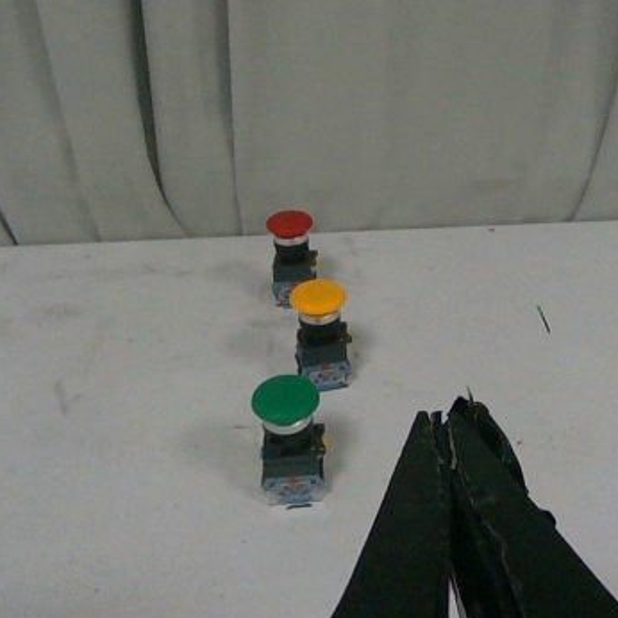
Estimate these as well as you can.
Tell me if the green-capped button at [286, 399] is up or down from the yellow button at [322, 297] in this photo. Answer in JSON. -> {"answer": "down"}
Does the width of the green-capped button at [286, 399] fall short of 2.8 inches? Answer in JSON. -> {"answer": true}
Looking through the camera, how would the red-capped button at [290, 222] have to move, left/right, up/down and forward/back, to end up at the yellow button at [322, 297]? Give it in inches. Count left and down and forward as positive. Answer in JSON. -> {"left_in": -1.2, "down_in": 2.2, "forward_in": -4.0}
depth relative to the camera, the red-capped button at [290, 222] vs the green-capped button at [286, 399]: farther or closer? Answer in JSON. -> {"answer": "farther"}
